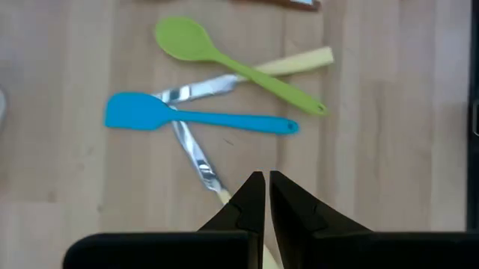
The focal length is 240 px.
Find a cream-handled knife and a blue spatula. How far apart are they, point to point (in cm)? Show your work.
Cream-handled knife: pixel (196, 161), depth ~ 26.2 cm
Blue spatula: pixel (150, 113), depth ~ 25.7 cm
Gap across the image ~ 7.1 cm
Depth gap = 26.2 - 25.7 = 0.5 cm
Distance = sqrt(gap across the image**2 + depth gap**2) = sqrt(7.1**2 + 0.5**2) = 7.1 cm
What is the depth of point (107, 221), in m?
0.26
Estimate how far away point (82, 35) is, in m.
0.26
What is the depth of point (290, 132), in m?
0.27
